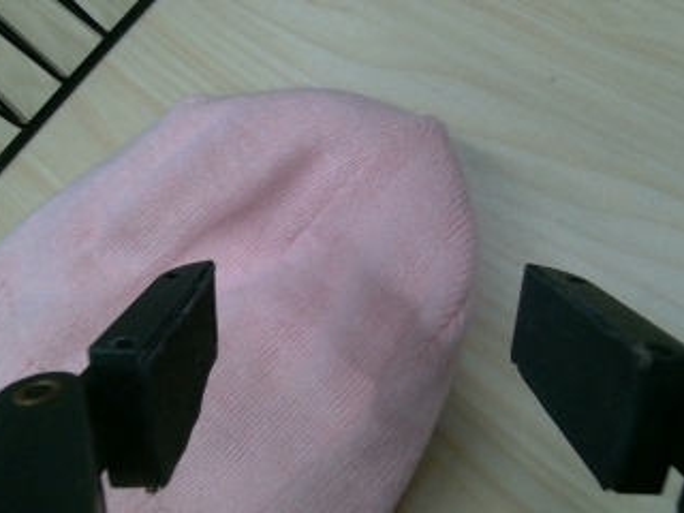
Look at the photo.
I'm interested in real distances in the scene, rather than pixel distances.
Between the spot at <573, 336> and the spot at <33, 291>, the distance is 183 mm.
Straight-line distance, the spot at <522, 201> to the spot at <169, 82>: 169 mm.
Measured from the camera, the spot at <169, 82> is 220 mm away.
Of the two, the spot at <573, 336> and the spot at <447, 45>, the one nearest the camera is the spot at <573, 336>.
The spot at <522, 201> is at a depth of 174 mm.
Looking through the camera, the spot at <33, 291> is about 173 mm away.
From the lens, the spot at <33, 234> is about 176 mm away.
